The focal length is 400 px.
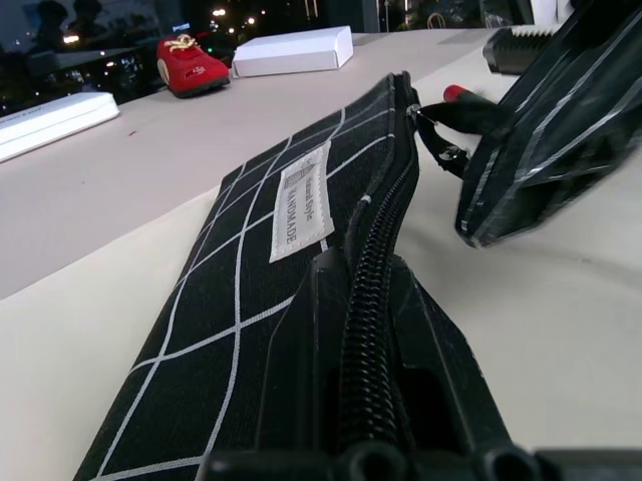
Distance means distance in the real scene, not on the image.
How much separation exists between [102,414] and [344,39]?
1.984ft

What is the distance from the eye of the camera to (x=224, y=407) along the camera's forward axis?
0.357 ft

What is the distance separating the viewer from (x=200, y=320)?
0.471 ft

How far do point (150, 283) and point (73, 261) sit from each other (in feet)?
0.264

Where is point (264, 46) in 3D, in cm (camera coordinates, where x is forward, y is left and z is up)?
(60.2, 8.6, 29.8)

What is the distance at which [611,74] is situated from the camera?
0.282ft

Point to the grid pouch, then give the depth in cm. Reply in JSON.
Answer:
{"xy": [272, 302], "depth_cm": 12.5}

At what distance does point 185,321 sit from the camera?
149 millimetres

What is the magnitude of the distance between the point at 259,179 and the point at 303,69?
42.5 cm

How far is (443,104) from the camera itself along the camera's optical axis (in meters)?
0.131

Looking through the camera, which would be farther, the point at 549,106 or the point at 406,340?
the point at 549,106

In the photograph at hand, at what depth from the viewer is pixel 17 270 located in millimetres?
257

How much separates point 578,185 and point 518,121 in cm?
2.1

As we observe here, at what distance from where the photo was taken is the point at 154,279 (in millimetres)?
219

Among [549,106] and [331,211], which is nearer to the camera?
[549,106]

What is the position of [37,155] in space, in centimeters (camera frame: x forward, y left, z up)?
(48.1, 34.9, 10.4)

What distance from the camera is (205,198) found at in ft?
0.954

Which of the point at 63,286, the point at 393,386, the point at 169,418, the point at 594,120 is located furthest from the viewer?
the point at 63,286
